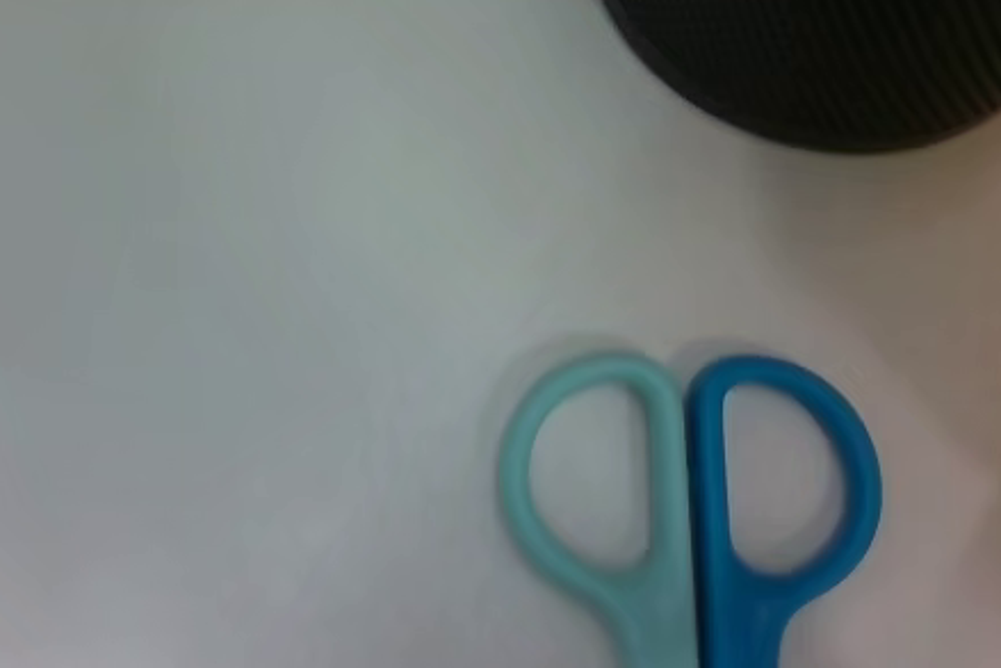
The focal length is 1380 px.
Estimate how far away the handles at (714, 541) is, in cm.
18.9
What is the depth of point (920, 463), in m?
0.197
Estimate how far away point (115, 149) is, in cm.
21.2
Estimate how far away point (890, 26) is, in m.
0.170
